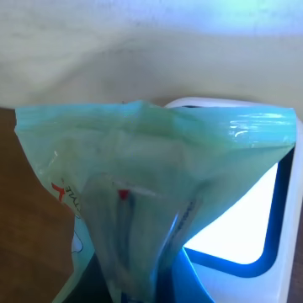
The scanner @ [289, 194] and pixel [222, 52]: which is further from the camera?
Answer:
pixel [222, 52]
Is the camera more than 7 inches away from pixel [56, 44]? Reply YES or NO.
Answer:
YES
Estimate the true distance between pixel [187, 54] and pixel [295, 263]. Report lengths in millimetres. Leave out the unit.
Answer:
167
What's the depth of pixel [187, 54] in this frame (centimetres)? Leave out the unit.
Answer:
20
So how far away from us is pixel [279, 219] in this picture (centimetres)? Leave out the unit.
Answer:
14
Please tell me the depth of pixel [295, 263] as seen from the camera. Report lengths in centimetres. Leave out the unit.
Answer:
20
